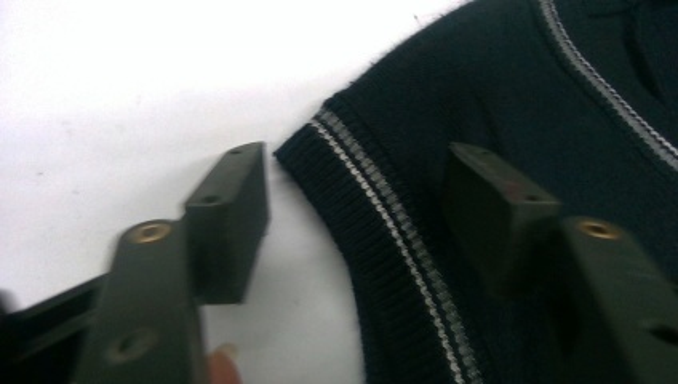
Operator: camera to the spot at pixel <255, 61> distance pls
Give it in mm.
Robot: 121 mm or so.
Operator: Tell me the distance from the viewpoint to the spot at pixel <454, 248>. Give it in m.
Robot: I'd estimate 0.099 m.
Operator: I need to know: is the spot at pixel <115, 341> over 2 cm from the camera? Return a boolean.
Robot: True
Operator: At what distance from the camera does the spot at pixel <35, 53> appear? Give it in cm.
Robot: 11.0 cm or so.
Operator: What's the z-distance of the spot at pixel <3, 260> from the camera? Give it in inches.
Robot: It's about 3.6 in away.
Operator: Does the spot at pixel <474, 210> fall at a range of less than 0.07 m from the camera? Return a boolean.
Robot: False
